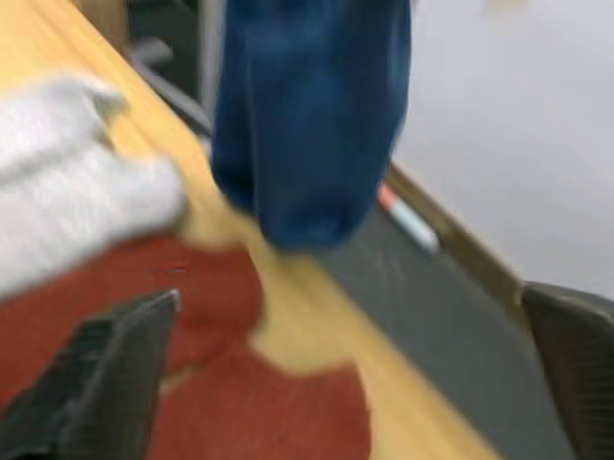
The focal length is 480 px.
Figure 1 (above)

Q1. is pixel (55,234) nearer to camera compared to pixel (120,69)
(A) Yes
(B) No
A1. A

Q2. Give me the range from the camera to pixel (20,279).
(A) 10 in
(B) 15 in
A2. A

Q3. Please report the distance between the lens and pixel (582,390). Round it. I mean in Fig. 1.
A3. 3 in

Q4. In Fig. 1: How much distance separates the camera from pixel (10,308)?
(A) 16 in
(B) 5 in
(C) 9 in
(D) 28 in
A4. C

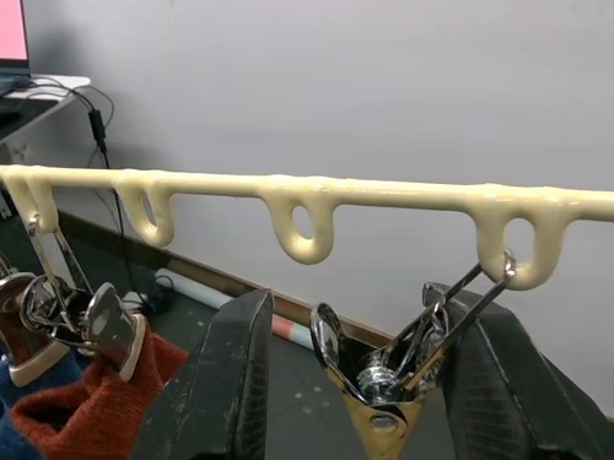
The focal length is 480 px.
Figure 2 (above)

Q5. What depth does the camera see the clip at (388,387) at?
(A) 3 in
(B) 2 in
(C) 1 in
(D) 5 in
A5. A

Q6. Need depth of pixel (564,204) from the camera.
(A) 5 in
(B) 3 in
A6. B

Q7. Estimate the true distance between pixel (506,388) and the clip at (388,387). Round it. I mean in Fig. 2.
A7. 1 in

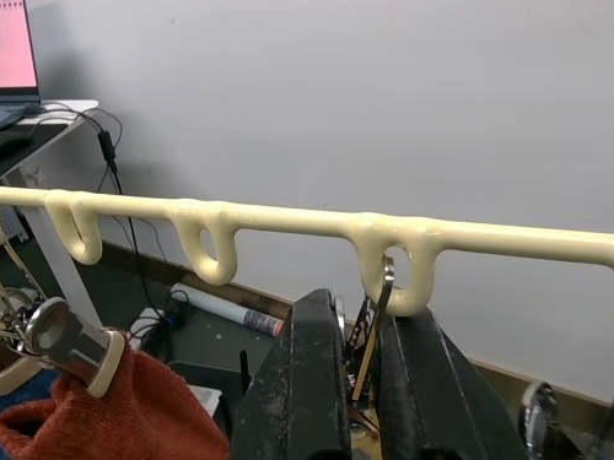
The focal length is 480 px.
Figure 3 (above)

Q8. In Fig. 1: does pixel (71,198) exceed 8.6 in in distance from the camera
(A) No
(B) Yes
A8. B

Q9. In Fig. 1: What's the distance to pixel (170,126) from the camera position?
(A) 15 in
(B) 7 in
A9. A

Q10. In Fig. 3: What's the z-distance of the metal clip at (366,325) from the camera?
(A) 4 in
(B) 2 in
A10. A

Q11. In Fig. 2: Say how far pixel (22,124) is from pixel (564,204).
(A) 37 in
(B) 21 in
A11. A

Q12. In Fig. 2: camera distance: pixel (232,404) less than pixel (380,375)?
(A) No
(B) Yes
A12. B

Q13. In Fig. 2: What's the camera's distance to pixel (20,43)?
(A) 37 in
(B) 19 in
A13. A

